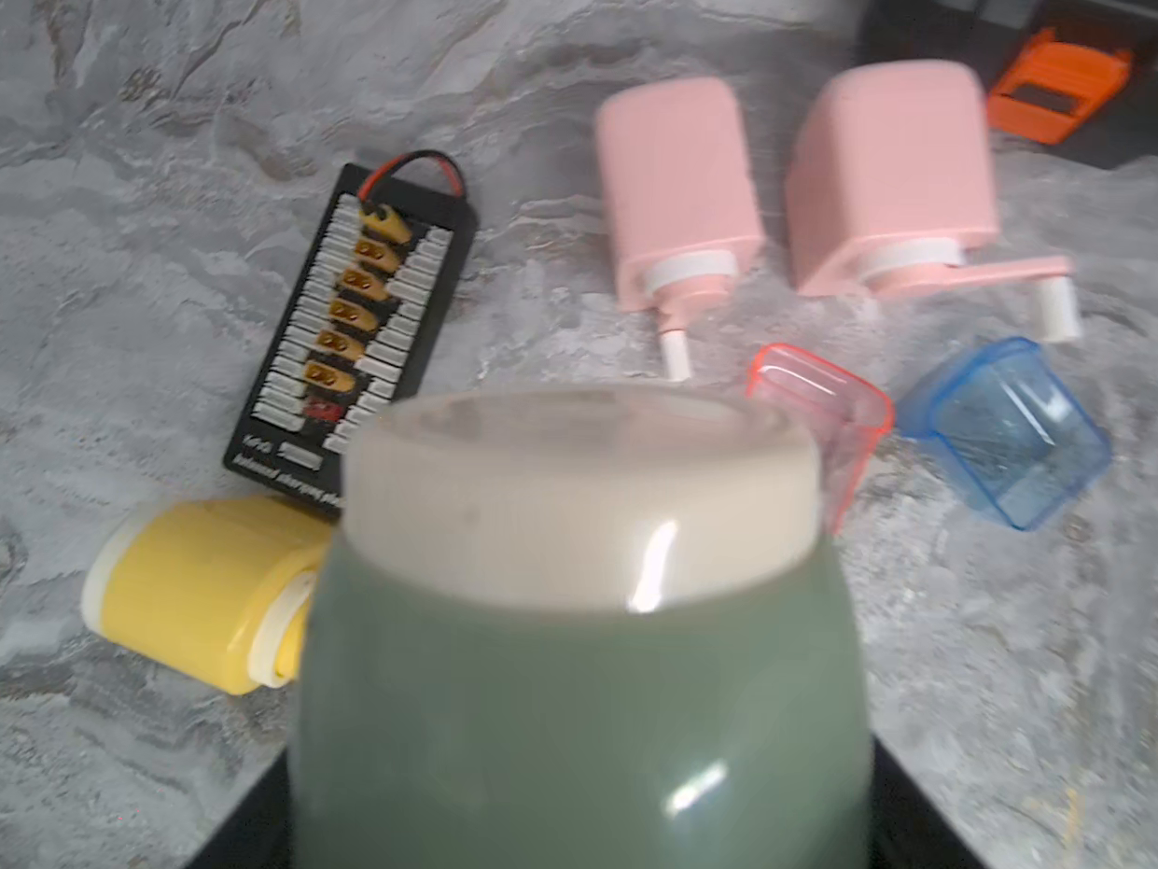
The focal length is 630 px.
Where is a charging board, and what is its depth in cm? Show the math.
Pixel: (354, 341)
Edge pixels: (288, 496), (433, 151)
Size in the image = √((433 - 288)² + (496 - 151)²) = 374 px
Actual size ≈ 16.7 cm
Depth = focal length · actual size / size in the image = 630 · 16.7 / 374 = 28.1 cm
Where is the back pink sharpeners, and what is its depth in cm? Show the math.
Pixel: (677, 191)
Edge pixels: (612, 239), (759, 218)
Size in the image = √((759 - 612)² + (239 - 218)²) = 148 px
Actual size ≈ 5.1 cm
Depth = focal length · actual size / size in the image = 630 · 5.1 / 148 = 21.7 cm
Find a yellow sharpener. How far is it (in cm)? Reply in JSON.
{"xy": [200, 593], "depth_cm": 20.2}
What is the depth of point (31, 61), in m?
0.346
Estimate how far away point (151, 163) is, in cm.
32.7
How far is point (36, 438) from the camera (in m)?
0.305
